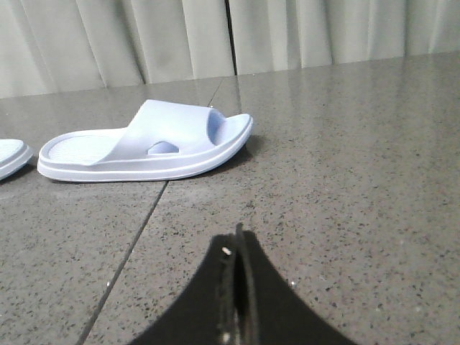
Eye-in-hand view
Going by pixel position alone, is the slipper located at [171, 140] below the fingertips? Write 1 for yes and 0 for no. 0
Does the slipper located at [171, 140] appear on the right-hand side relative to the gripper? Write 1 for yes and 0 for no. 0
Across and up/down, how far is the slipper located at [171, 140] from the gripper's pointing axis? 0.060 m left and 0.029 m down
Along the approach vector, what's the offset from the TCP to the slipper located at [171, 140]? roughly 0.236 m
